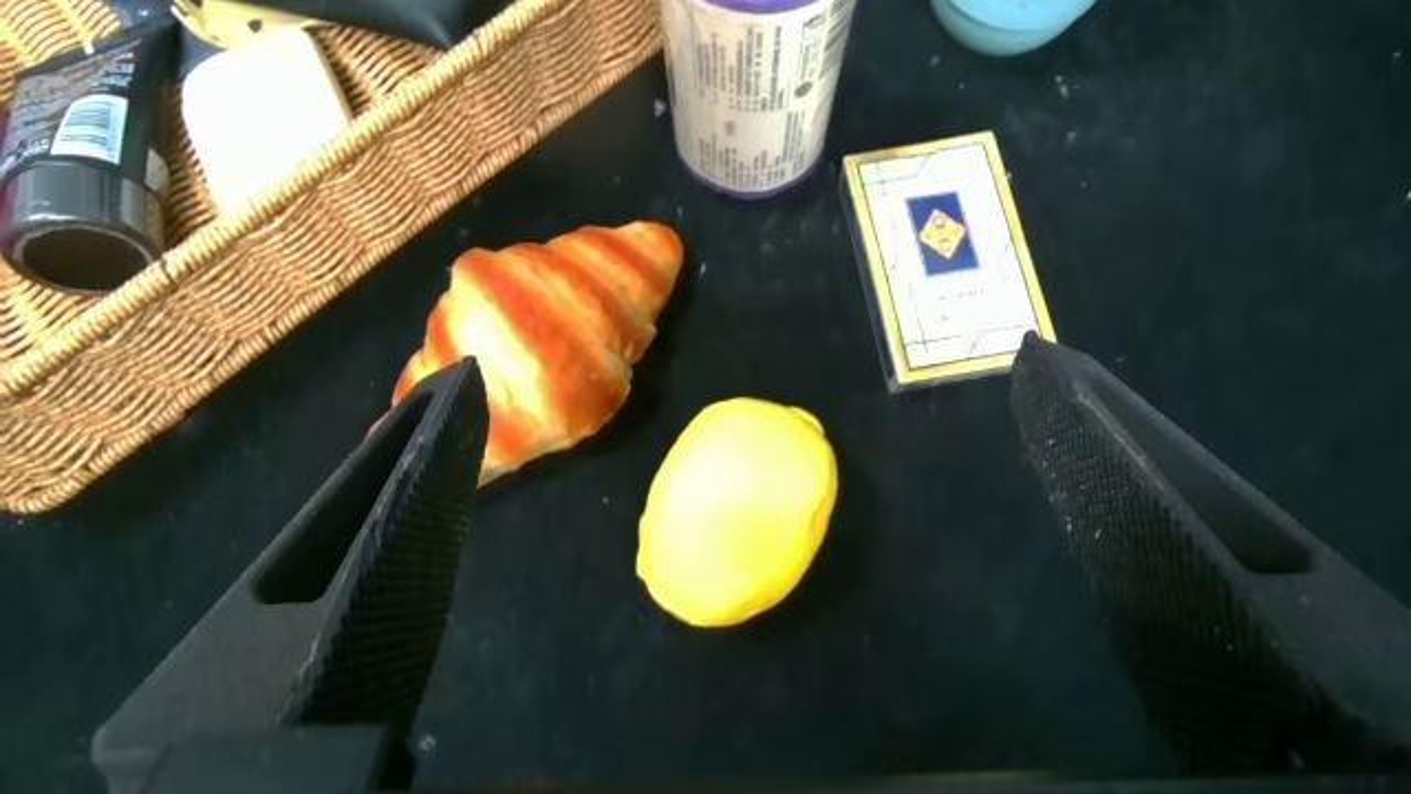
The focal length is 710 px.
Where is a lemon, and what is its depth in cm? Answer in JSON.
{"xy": [739, 512], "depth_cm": 21.9}
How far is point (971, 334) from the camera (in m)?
0.268
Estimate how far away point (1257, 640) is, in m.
0.069
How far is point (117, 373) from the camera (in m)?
0.257
